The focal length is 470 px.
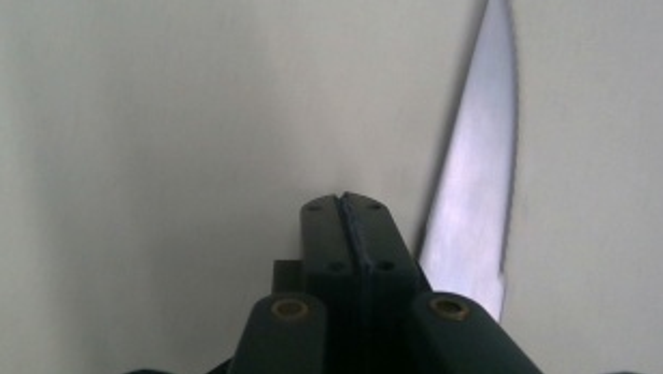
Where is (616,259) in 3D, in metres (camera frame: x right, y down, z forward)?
(0.076, 0.020, 0.131)

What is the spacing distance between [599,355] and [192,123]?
0.118 metres

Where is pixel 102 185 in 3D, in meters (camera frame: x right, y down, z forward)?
(-0.062, 0.000, 0.122)

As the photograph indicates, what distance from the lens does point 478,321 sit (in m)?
0.070

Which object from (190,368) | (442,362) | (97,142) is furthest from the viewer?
(97,142)

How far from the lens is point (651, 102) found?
13.3cm

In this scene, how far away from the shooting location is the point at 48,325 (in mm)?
118

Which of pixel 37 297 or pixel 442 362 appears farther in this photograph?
pixel 37 297

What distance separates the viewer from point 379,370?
79 mm

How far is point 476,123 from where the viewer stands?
13.0 centimetres

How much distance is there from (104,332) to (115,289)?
11 millimetres

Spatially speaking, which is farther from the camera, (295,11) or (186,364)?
(295,11)

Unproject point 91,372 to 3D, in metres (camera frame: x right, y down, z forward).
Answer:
(-0.061, 0.048, 0.113)

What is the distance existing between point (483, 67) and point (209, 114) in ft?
0.243

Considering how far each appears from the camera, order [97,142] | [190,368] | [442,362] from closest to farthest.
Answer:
1. [442,362]
2. [190,368]
3. [97,142]

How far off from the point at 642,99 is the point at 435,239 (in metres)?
0.074

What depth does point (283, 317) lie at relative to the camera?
7.0cm

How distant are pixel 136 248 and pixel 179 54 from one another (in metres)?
0.054

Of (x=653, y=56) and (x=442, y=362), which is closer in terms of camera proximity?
(x=442, y=362)

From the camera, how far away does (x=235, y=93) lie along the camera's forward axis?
0.123 meters

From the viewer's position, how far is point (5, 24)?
0.406 ft

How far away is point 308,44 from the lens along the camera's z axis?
0.130 meters
